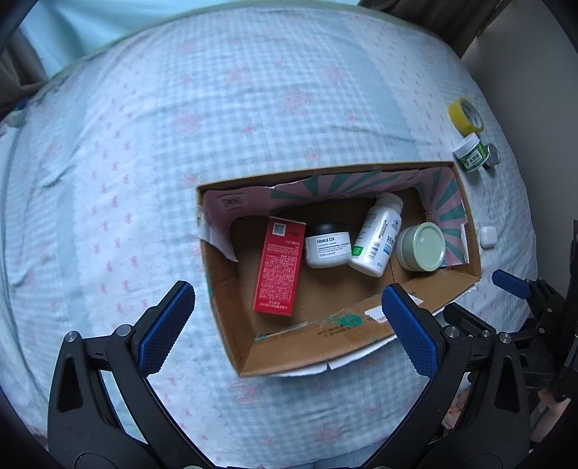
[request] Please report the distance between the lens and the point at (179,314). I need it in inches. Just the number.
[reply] 3.6
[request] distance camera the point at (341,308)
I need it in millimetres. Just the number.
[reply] 264
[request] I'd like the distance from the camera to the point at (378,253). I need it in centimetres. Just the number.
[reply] 23.8
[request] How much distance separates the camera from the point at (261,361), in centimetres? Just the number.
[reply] 16.9
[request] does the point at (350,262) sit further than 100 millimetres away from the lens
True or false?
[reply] True
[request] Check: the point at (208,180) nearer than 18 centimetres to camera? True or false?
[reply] False
